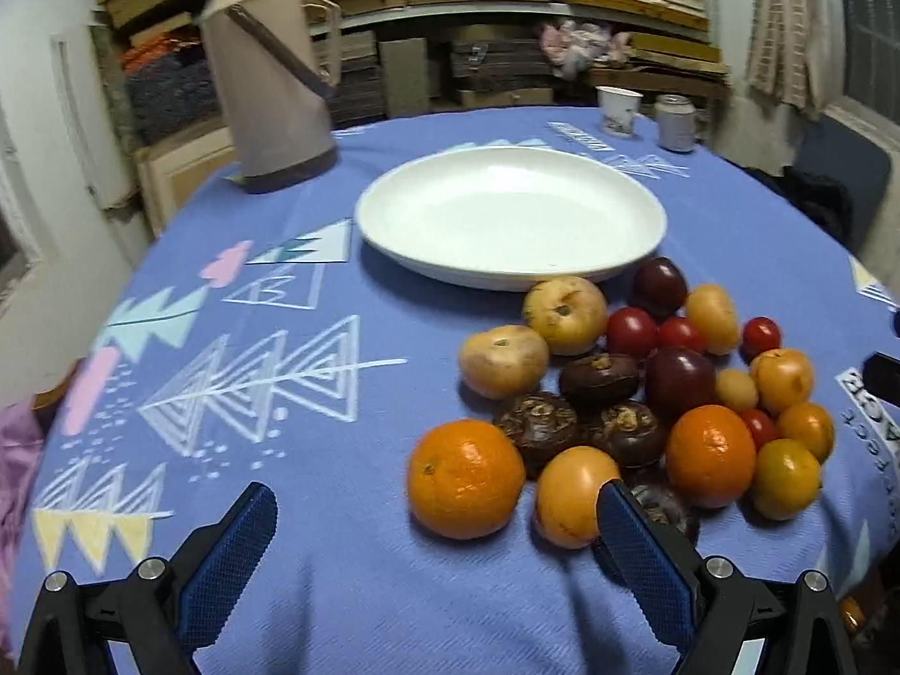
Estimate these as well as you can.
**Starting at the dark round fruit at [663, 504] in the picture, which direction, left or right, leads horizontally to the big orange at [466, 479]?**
Left

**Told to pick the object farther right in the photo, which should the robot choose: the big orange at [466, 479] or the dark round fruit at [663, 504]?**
The dark round fruit

